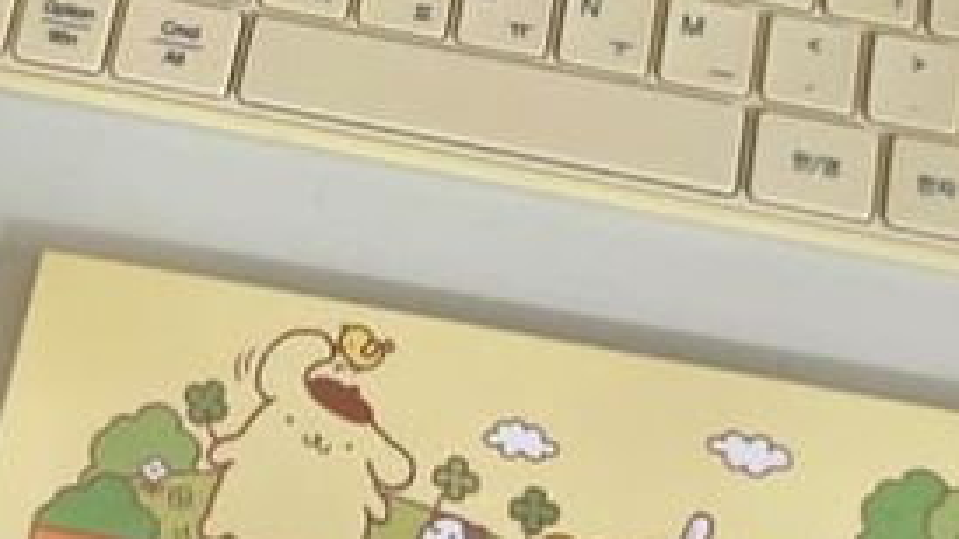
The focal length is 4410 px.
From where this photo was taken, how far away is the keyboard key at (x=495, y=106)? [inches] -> Around 35.1 inches.
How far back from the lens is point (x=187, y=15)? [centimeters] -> Around 90.3 centimeters.
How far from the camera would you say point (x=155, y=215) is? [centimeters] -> Around 89.0 centimeters.
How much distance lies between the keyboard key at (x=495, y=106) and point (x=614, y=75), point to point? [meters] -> Around 0.025 meters.
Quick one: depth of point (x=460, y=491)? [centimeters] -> Around 85.6 centimeters.
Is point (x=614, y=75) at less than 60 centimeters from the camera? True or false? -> False.
